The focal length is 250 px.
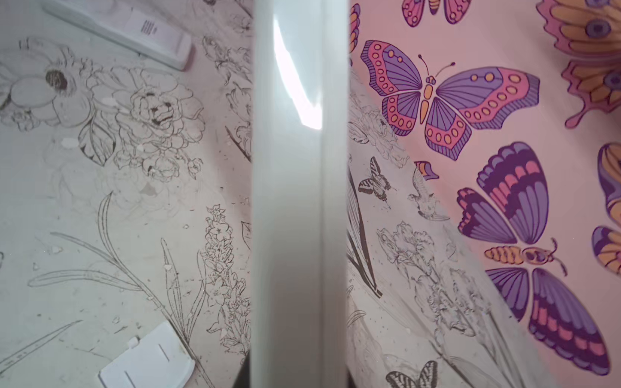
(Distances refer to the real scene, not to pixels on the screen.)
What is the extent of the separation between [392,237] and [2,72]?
1.497 feet

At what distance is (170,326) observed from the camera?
0.185 metres

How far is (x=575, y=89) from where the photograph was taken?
40.3 centimetres

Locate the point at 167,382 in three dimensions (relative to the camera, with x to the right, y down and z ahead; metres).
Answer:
(-0.101, 0.124, 0.170)

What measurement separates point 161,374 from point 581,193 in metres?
0.590

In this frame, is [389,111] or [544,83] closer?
[544,83]

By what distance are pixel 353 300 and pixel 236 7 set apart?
18.76 inches

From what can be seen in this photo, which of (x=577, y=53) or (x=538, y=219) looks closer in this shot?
(x=577, y=53)

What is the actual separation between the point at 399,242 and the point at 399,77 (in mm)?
349

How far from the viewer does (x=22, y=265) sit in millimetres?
155

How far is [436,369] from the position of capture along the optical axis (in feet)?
1.051

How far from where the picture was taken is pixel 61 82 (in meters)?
0.219

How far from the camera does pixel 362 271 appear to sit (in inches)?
12.74

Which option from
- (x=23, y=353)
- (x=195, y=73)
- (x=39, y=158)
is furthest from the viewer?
(x=195, y=73)

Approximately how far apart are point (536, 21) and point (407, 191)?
29.9cm

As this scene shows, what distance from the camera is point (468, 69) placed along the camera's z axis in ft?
1.570

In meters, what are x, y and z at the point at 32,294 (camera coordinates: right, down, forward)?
(-0.182, 0.062, 0.152)

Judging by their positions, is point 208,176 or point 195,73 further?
point 195,73

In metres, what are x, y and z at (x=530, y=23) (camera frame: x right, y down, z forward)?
(0.336, -0.245, 0.418)

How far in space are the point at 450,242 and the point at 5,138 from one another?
0.582 metres

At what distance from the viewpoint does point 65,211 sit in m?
0.180

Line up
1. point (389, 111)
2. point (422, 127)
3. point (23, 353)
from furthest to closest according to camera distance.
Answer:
point (389, 111) → point (422, 127) → point (23, 353)

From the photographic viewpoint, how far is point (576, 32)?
0.392 metres
